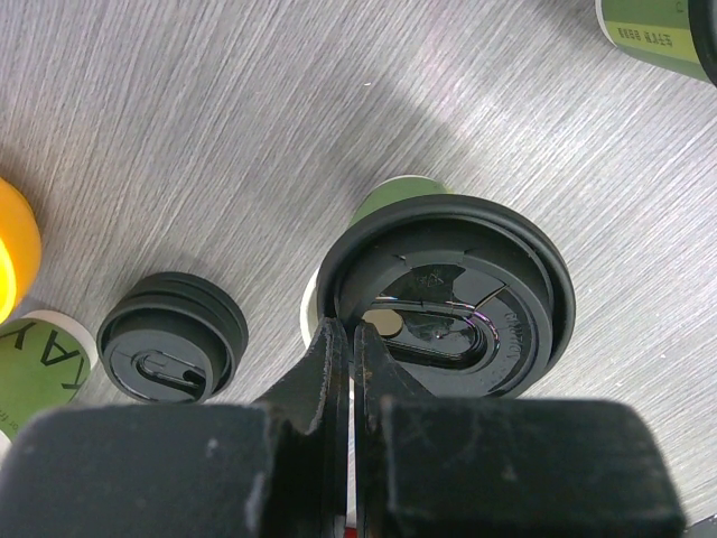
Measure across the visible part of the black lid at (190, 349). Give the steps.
Physical span: about 8.3 cm
Opposite edges: (113, 310), (234, 371)
Span in the image = sqrt((234 - 113)^2 + (371 - 310)^2) = 136 px
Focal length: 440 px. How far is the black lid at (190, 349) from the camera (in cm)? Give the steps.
Distance from the camera = focal length * physical span / span in the image = 440 * 8.3 / 136 = 26.9 cm
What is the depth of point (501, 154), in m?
0.24
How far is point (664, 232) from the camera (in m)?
0.26
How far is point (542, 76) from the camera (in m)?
0.22
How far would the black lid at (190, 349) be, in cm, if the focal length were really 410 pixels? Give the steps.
Distance from the camera = focal length * physical span / span in the image = 410 * 8.3 / 136 = 25.0 cm
